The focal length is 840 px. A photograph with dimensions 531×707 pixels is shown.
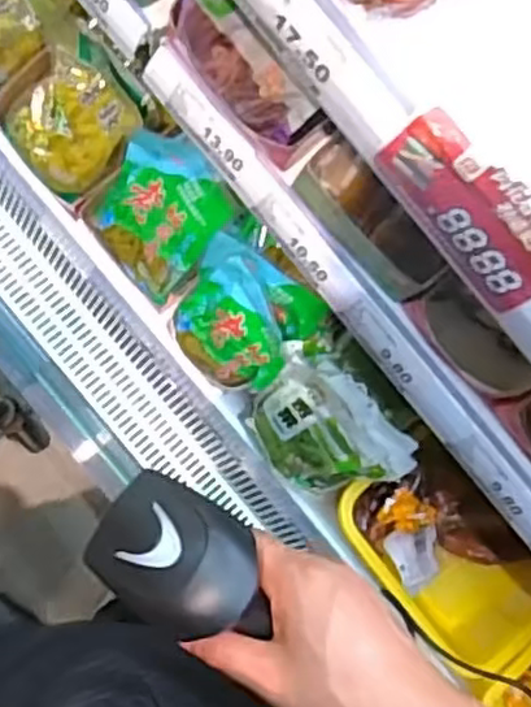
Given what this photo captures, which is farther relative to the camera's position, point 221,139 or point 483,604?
point 483,604

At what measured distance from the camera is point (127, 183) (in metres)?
0.955

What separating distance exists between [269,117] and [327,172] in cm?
6.5

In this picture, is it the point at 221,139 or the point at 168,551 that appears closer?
the point at 168,551

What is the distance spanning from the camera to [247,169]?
2.336 ft

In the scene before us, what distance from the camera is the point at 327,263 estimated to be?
71.0cm

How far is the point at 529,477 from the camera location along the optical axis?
0.711 metres

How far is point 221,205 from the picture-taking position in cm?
89.7

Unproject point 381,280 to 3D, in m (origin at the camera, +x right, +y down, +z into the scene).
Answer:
(0.092, -0.059, 0.671)

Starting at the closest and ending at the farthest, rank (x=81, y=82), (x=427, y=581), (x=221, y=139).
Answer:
1. (x=221, y=139)
2. (x=81, y=82)
3. (x=427, y=581)

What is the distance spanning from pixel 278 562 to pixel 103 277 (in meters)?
0.662

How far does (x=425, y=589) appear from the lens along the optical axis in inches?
40.99

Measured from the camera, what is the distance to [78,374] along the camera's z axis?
1100 mm

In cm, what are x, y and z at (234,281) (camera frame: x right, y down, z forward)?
(-3.4, -7.8, 90.3)

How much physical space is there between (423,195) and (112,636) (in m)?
0.315

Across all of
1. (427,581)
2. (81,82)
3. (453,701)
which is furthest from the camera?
(427,581)

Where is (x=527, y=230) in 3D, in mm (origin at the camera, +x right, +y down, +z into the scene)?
(137, -64, 442)

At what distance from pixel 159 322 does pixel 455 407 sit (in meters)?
0.433

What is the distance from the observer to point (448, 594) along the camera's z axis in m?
1.052

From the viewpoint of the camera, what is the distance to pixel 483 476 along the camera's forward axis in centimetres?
73.2

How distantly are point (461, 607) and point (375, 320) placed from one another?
500 mm

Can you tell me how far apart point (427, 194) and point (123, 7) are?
1.237 ft
